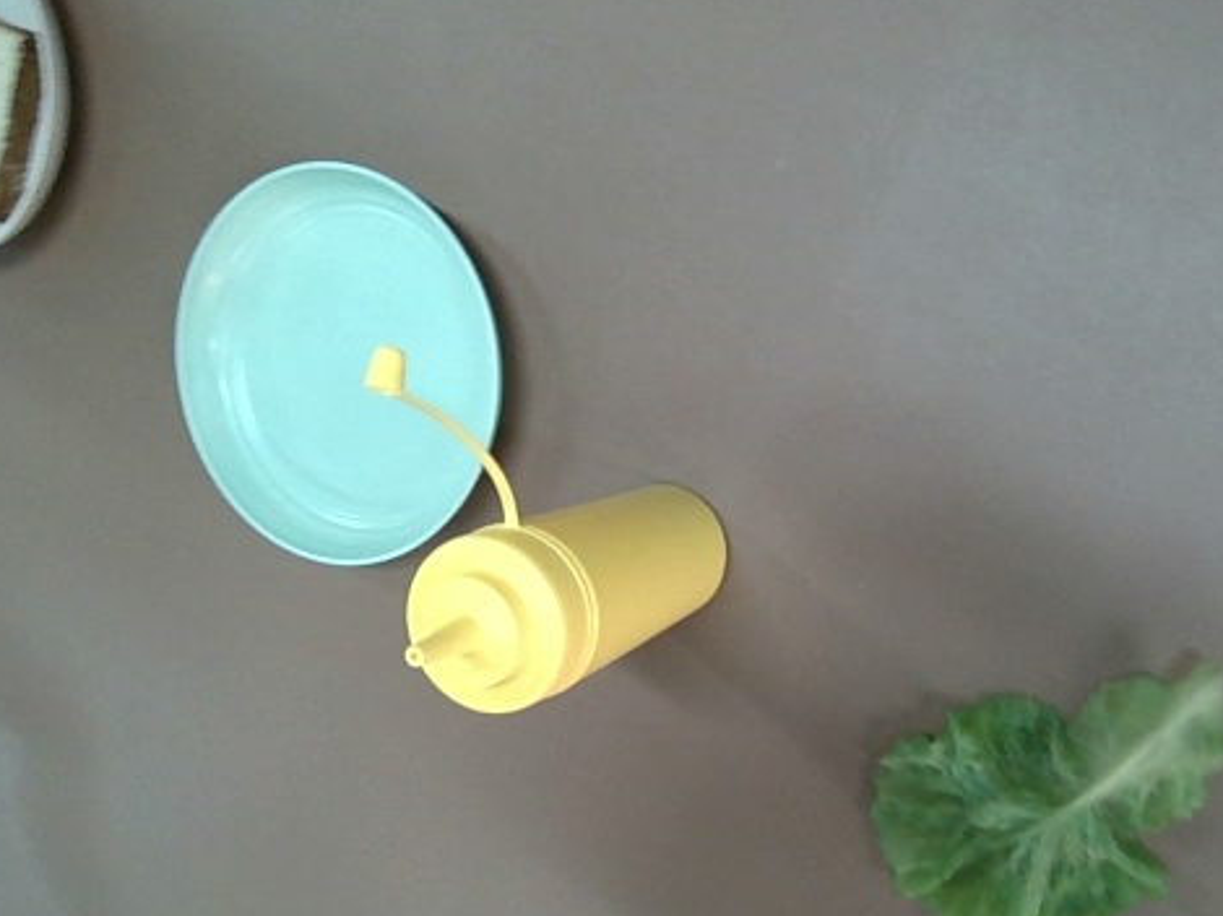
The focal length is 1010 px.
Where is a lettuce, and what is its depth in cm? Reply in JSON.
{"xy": [1047, 808], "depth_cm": 42.9}
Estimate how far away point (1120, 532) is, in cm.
41.5
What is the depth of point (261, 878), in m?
0.629
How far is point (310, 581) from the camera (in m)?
0.569
